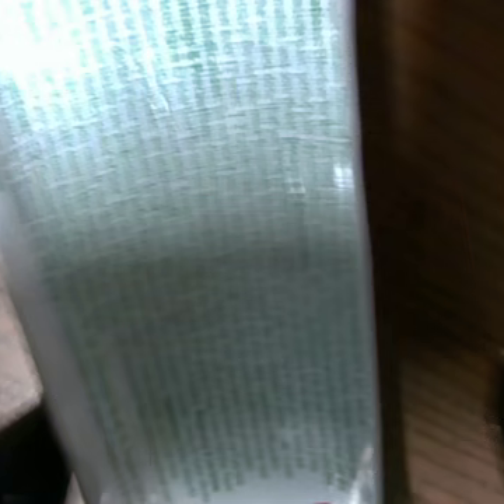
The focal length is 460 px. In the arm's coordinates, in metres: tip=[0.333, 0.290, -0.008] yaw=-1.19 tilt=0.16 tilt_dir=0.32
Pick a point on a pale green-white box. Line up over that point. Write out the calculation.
Pale green-white box: at (184, 252)
Going straight down, the gripper lands at: (276, 416)
Offset right in the image ≈ -0.015 m
Offset up in the image ≈ 0.037 m
Image right, in the arm's axes = (cos(yaw), sin(yaw)) = (cos(-1.19), sin(-1.19)) = (0.372, -0.928)
Image up, in the arm's axes = (-sin(yaw), cos(yaw)) = (0.928, 0.372)
Move = offset right × image right + offset up × image up = -0.015 × (0.372, -0.928) + 0.037 × (0.928, 0.372) = (0.029, 0.028) m
Target = tip + move = (0.333, 0.290) + (0.029, 0.028) = (0.362, 0.318) m
Length of the move = √(0.029² + 0.028²) = 0.040 m
Lined up already (within 0.02 m)? 0.040 ≥ 0.02, so no
